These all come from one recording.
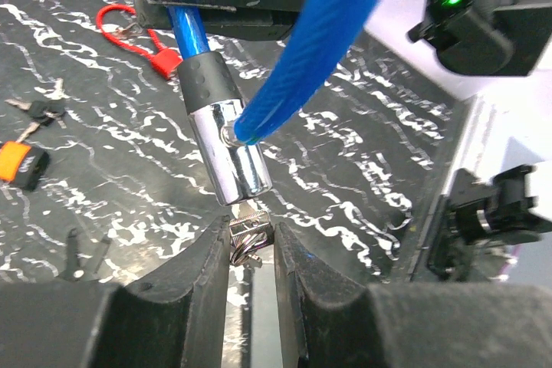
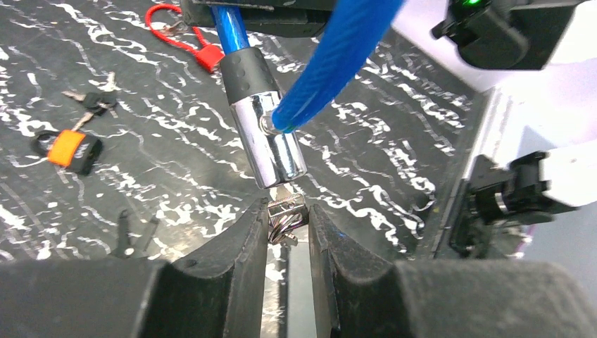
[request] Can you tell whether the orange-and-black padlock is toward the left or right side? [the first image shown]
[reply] Left.
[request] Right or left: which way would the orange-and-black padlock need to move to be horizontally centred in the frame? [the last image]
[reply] Right.
